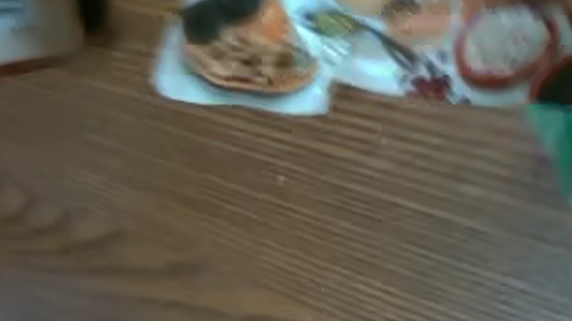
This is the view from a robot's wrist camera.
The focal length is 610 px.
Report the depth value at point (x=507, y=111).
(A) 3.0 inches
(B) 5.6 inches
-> B
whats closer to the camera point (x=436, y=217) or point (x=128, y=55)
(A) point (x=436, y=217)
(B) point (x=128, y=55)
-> A
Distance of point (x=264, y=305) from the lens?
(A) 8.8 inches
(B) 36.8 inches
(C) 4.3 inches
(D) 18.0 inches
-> A
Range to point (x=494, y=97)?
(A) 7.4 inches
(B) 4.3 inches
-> B
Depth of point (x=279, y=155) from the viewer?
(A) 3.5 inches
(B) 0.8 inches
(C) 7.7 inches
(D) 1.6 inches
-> C
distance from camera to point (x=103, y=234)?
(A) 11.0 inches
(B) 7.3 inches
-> A
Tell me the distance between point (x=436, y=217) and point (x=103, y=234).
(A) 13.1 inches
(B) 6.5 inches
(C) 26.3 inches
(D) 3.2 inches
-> B
